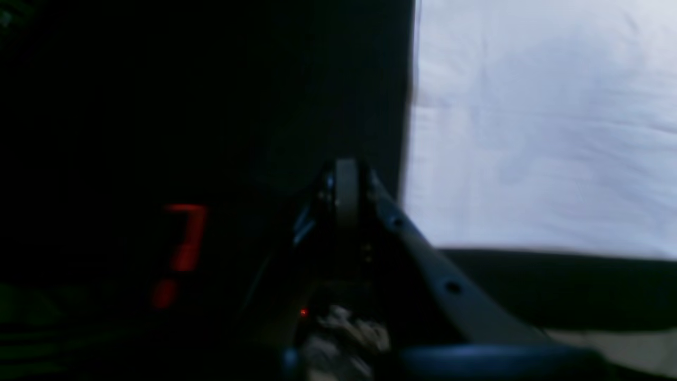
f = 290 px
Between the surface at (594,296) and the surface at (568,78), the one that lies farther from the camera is the surface at (568,78).
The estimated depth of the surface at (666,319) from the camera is 0.184 metres.
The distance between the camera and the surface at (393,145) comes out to 0.244 metres.
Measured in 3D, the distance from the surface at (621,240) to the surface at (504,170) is 0.091 metres.
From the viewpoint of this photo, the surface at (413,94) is 0.251 metres away.
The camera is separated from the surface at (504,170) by 0.226 metres.
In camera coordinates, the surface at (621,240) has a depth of 0.200 metres.
